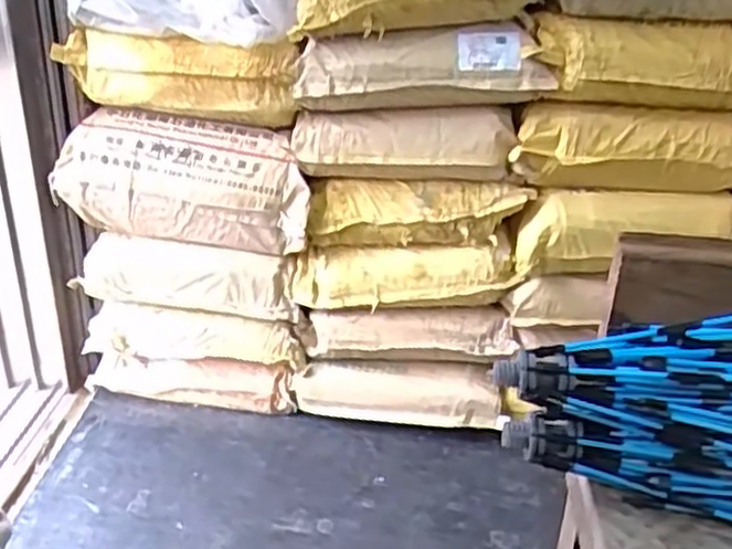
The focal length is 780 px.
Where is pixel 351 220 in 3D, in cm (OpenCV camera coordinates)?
(-2.7, -9.9, 142.6)

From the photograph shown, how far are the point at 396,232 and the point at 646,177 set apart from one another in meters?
0.440

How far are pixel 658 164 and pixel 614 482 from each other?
106.2 centimetres

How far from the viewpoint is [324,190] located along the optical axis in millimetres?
1413

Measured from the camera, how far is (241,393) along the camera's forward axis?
5.109 feet

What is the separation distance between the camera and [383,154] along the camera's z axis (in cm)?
133.0

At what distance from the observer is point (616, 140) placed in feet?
4.324

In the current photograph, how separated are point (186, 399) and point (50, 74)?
0.671 metres

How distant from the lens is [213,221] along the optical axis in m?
1.422

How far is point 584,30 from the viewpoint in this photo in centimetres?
127.5

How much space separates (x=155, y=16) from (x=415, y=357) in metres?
0.771

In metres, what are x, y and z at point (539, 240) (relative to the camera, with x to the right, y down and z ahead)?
(0.304, -0.060, 1.380)

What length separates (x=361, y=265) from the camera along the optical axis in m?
1.448

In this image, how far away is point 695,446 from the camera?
0.364 meters

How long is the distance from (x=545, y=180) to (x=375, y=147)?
1.018 ft

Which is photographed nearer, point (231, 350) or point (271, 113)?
point (271, 113)

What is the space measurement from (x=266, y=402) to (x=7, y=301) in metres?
0.551

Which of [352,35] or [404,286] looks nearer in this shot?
[352,35]

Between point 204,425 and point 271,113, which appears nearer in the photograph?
point 271,113

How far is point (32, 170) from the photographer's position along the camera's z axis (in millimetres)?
1396

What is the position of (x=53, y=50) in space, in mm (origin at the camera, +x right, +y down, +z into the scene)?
(-524, -376, 1286)
